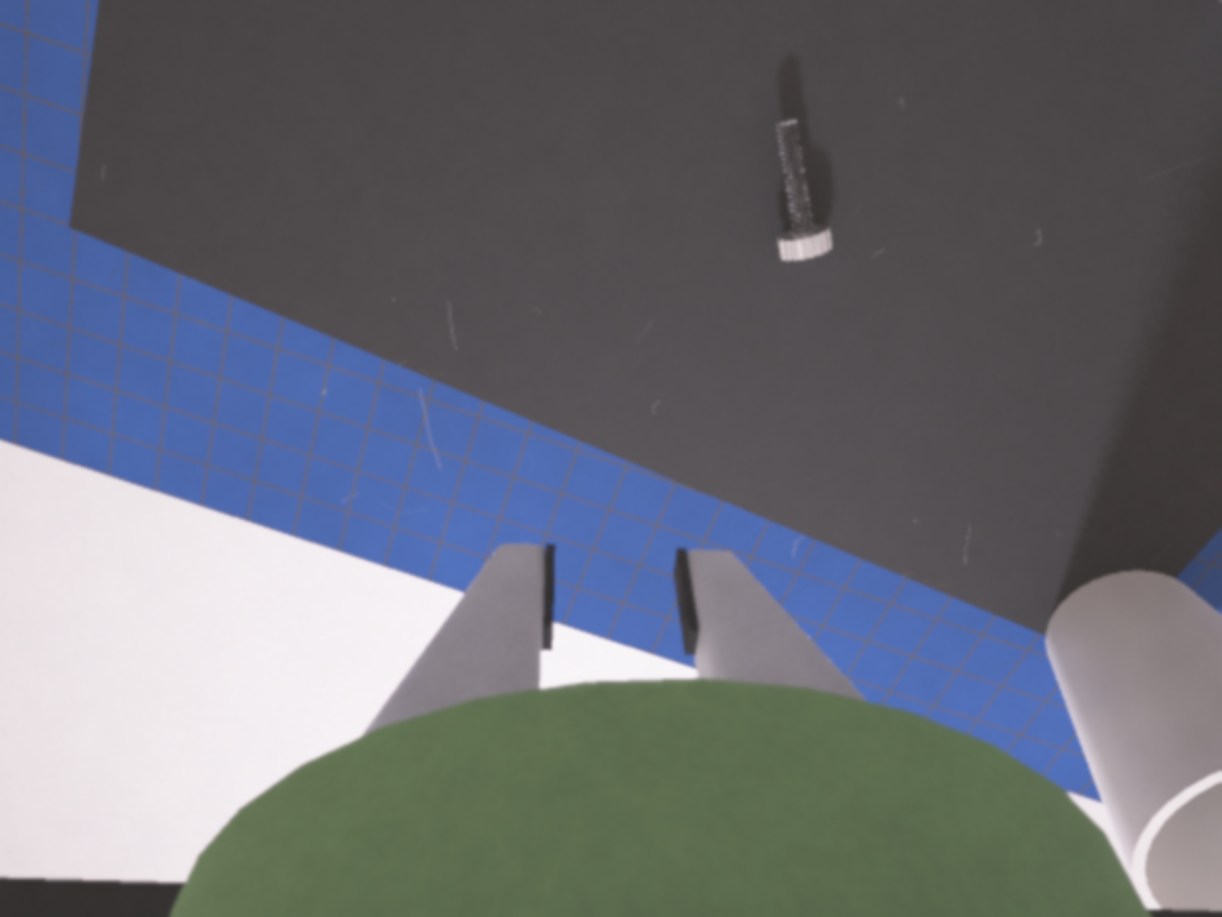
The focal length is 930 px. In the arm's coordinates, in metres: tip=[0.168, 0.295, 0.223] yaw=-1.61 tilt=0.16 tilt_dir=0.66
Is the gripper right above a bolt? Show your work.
Bolt: pixel (799, 200)
Where the gripper would land: (644, 279)
Gap right in the image ≈ 0.040 m
Gap up in the image ≈ 0.027 m
Image right, in the arm's axes = (cos(yaw), sin(yaw)) = (cos(-1.61), sin(-1.61)) = (-0.039, -0.999)
Image up, in the arm's axes = (-sin(yaw), cos(yaw)) = (0.999, -0.039)
Move = gap right × image right + gap up × image up = 0.040 × (-0.039, -0.999) + 0.027 × (0.999, -0.039) = (0.025, -0.041) m
Target = tip + move = (0.168, 0.295) + (0.025, -0.041) = (0.193, 0.254) m
Distance to move = √(0.025² + (-0.041)²) = 0.048 m
Lined up (within 0.02 m)? 0.048 ≥ 0.02, so no
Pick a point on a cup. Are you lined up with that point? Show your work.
Cup: pixel (1150, 726)
Where the gripper would land: (644, 279)
Gap right in the image ≈ 0.143 m
Gap up in the image ≈ -0.092 m
Image right, in the arm's axes = (cos(yaw), sin(yaw)) = (cos(-1.61), sin(-1.61)) = (-0.039, -0.999)
Image up, in the arm's axes = (-sin(yaw), cos(yaw)) = (0.999, -0.039)
Move = gap right × image right + gap up × image up = 0.143 × (-0.039, -0.999) + (-0.092) × (0.999, -0.039) = (-0.097, -0.139) m
Target = tip + move = (0.168, 0.295) + (-0.097, -0.139) = (0.071, 0.156) m
Distance to move = √((-0.097)² + (-0.139)²) = 0.169 m
Lined up (within 0.02 m)? 0.169 ≥ 0.02, so no
